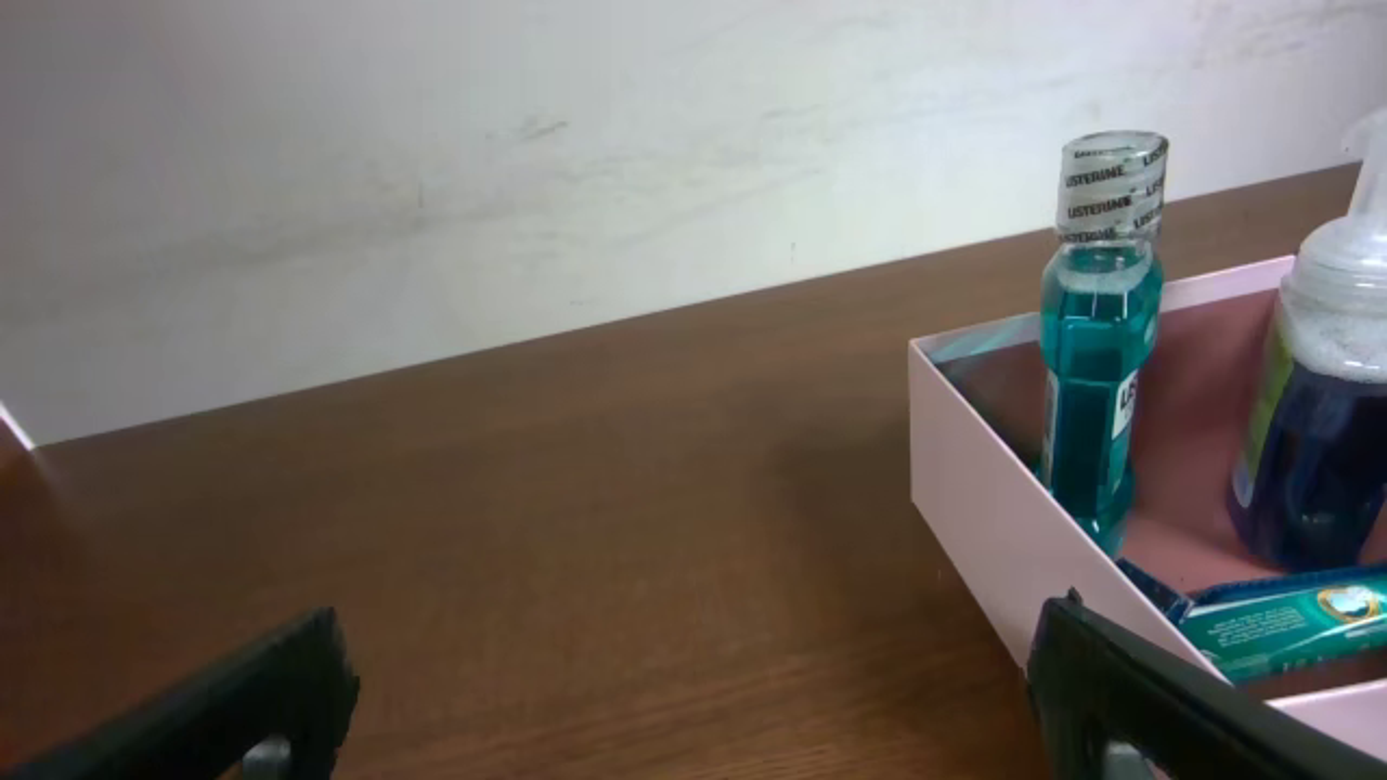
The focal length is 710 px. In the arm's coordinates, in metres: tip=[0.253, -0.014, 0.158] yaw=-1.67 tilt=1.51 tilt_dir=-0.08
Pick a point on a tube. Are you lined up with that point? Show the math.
Tube: pixel (1297, 614)
Going straight down, the gripper lands: below the picture
Offset right in the picture ≈ 0.184 m
Offset up in the picture ≈ 0.106 m
Picture right, in the arm's axes = (cos(yaw), sin(yaw)) = (cos(-1.67), sin(-1.67)) = (-0.099, -0.995)
Picture up, in the arm's axes = (-sin(yaw), cos(yaw)) = (0.995, -0.099)
Move = offset right · picture right + offset up · picture up = 0.184 · (-0.099, -0.995) + 0.106 · (0.995, -0.099) = (0.087, -0.194) m
Target = tip + move = (0.253, -0.014) + (0.087, -0.194) = (0.340, -0.208) m
Length of the move = √(0.087² + (-0.194)²) = 0.213 m
Lined up (within 0.02 m)? 0.213 ≥ 0.02, so no
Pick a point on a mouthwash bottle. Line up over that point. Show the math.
Mouthwash bottle: pixel (1095, 345)
Going straight down, the gripper lands: below the picture
Offset right in the picture ≈ 0.130 m
Offset up in the picture ≈ 0.154 m
Picture right, in the arm's axes = (cos(yaw), sin(yaw)) = (cos(-1.67), sin(-1.67)) = (-0.099, -0.995)
Picture up, in the arm's axes = (-sin(yaw), cos(yaw)) = (0.995, -0.099)
Move = offset right · picture right + offset up · picture up = 0.130 · (-0.099, -0.995) + 0.154 · (0.995, -0.099) = (0.140, -0.145) m
Target = tip + move = (0.253, -0.014) + (0.140, -0.145) = (0.393, -0.159) m
Length of the move = √(0.140² + (-0.145)²) = 0.202 m
Already lined up (within 0.02 m)? 0.202 ≥ 0.02, so no
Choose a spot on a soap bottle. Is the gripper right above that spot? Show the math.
Soap bottle: pixel (1318, 412)
Going straight down, the gripper lands: below the picture
Offset right in the picture ≈ 0.209 m
Offset up in the picture ≈ 0.146 m
Picture right, in the arm's axes = (cos(yaw), sin(yaw)) = (cos(-1.67), sin(-1.67)) = (-0.099, -0.995)
Picture up, in the arm's axes = (-sin(yaw), cos(yaw)) = (0.995, -0.099)
Move = offset right · picture right + offset up · picture up = 0.209 · (-0.099, -0.995) + 0.146 · (0.995, -0.099) = (0.125, -0.222) m
Target = tip + move = (0.253, -0.014) + (0.125, -0.222) = (0.378, -0.236) m
Length of the move = √(0.125² + (-0.222)²) = 0.255 m
Lined up (within 0.02 m)? 0.255 ≥ 0.02, so no
